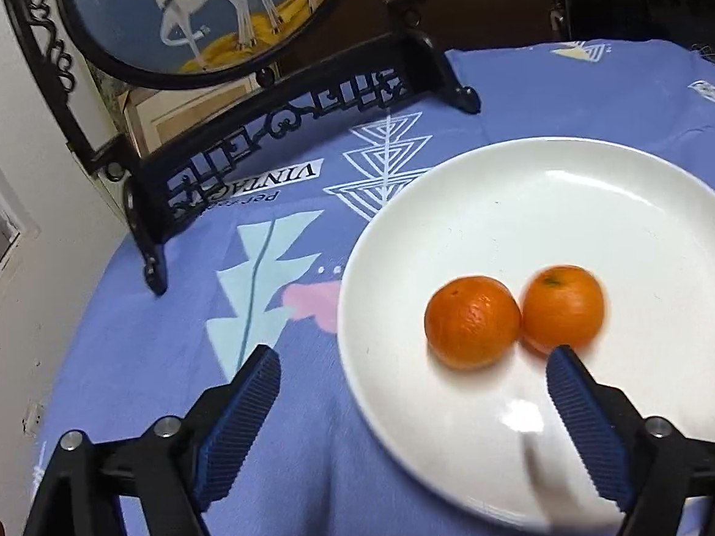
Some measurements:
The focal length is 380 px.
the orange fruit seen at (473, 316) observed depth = 16 cm.
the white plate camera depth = 16 cm.
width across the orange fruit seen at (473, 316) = 4 cm.
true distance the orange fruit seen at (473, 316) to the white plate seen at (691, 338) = 13 cm.
